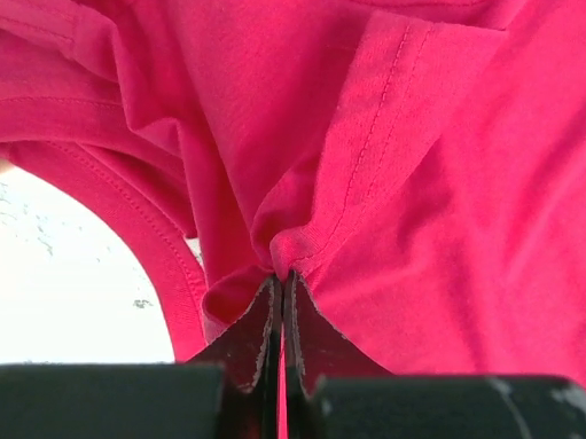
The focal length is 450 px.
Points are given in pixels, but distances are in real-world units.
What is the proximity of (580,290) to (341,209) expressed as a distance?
158 mm

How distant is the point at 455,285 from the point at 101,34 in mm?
192

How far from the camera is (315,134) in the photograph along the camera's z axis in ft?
0.58

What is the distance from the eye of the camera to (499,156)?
207 millimetres

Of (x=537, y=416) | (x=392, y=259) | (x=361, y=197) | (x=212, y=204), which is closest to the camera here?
(x=537, y=416)

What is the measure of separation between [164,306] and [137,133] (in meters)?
0.09

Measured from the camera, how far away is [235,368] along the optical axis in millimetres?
74

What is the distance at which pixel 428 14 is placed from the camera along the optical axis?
0.592 feet

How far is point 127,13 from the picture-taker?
179mm

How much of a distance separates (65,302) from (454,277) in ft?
0.64

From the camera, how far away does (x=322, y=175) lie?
0.519 feet

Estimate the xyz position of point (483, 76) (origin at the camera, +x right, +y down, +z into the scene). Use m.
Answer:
(0.082, -0.062, 0.195)

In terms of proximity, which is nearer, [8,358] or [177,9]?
[177,9]

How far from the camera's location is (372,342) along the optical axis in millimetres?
236

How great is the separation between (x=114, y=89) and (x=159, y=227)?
0.06m

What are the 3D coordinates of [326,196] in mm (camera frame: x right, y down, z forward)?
(12, -8, 157)

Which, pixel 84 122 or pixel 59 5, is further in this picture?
pixel 84 122

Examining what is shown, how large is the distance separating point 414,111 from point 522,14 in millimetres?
71

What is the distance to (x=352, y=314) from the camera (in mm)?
230

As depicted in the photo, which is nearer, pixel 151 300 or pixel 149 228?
pixel 149 228

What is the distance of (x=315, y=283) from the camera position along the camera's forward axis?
22.3 centimetres

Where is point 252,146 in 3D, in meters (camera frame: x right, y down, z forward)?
(-0.016, -0.029, 0.177)

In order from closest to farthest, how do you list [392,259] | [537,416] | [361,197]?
[537,416], [361,197], [392,259]
